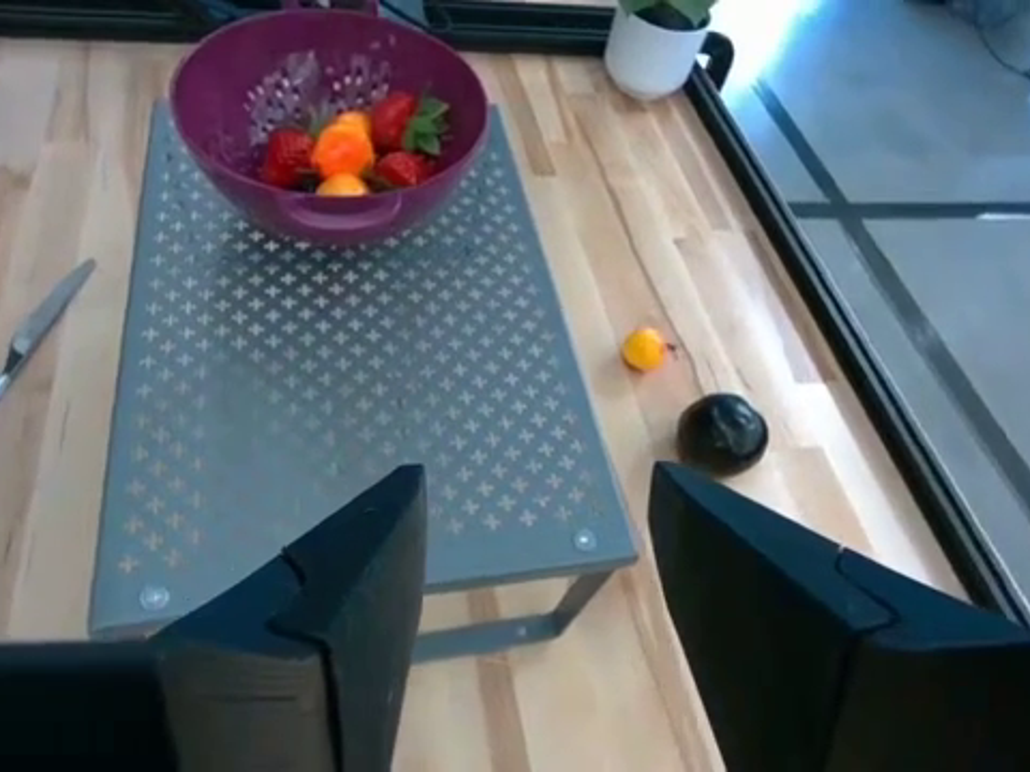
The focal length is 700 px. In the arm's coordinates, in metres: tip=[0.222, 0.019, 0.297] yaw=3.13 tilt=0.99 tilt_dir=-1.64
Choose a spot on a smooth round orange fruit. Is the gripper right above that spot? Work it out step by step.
Smooth round orange fruit: pixel (342, 157)
Going straight down, the gripper lands at: (453, 769)
Offset right in the picture ≈ -0.073 m
Offset up in the picture ≈ 0.250 m
Picture right, in the arm's axes = (cos(yaw), sin(yaw)) = (cos(3.13), sin(3.13)) = (-1.000, 0.012)
Picture up, in the arm's axes = (-sin(yaw), cos(yaw)) = (-0.012, -1.000)
Move = offset right · picture right + offset up · picture up = -0.073 · (-1.000, 0.012) + 0.250 · (-0.012, -1.000) = (0.070, -0.251) m
Goal = tip + move = (0.222, 0.019) + (0.070, -0.251) = (0.292, -0.232) m
Distance to move = √(0.070² + (-0.251)²) = 0.261 m
Lined up (within 0.02 m)? 0.261 ≥ 0.02, so no
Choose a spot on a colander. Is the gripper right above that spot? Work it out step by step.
Colander: pixel (292, 61)
Going straight down, the gripper lands at: (453, 769)
Offset right in the picture ≈ -0.107 m
Offset up in the picture ≈ 0.315 m
Picture right, in the arm's axes = (cos(yaw), sin(yaw)) = (cos(3.13), sin(3.13)) = (-1.000, 0.012)
Picture up, in the arm's axes = (-sin(yaw), cos(yaw)) = (-0.012, -1.000)
Move = offset right · picture right + offset up · picture up = -0.107 · (-1.000, 0.012) + 0.315 · (-0.012, -1.000) = (0.103, -0.316) m
Goal = tip + move = (0.222, 0.019) + (0.103, -0.316) = (0.325, -0.297) m
Distance to move = √(0.103² + (-0.316)²) = 0.332 m
Lined up (within 0.02 m)? 0.332 ≥ 0.02, so no
